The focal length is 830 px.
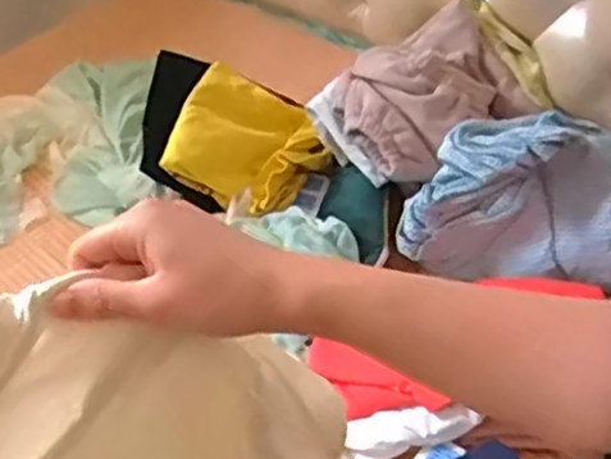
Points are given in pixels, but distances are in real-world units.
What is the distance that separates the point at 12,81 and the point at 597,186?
1.21 meters

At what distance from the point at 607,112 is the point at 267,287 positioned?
1108 mm

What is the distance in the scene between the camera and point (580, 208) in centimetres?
112.7

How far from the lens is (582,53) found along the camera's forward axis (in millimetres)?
1257

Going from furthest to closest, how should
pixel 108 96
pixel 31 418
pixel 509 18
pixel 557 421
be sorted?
pixel 108 96
pixel 509 18
pixel 31 418
pixel 557 421

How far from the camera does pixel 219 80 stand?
134.2 cm

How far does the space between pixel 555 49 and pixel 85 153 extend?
2.676 feet

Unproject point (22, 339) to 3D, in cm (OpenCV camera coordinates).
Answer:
(-12.8, 5.0, 36.9)

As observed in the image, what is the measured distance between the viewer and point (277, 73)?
5.605 feet

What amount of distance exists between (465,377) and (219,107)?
3.435 ft

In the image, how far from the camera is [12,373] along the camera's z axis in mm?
365

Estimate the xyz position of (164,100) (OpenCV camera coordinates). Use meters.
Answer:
(-0.229, -0.208, 1.355)

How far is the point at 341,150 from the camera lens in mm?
1301

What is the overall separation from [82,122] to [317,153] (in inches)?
18.85

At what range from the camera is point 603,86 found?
1.28 meters

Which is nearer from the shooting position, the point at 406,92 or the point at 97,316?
the point at 97,316

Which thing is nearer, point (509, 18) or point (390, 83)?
point (390, 83)

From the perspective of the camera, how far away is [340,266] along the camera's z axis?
1.189ft

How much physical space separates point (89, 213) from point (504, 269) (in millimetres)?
701

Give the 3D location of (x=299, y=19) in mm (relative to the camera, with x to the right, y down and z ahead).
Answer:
(-14, -434, 1756)

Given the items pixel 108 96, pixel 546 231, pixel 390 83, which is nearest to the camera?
pixel 546 231

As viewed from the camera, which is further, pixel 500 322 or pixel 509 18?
pixel 509 18

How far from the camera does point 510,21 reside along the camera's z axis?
139.8cm
